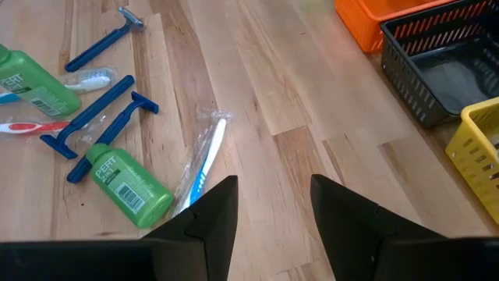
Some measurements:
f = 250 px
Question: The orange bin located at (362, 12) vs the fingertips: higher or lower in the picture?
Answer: Higher

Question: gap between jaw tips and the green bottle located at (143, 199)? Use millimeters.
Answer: Approx. 151 mm

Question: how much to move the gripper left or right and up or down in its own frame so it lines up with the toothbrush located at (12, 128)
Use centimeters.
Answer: Left: 28.7 cm / down: 3.2 cm

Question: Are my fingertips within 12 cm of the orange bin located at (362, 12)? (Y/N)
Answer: N

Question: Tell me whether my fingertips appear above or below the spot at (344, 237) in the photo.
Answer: Above

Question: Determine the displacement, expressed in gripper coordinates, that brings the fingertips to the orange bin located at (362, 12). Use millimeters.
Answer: Right: 99 mm / up: 87 mm / forward: 188 mm

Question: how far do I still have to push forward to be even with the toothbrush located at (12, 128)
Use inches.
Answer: Approx. 6.9 in

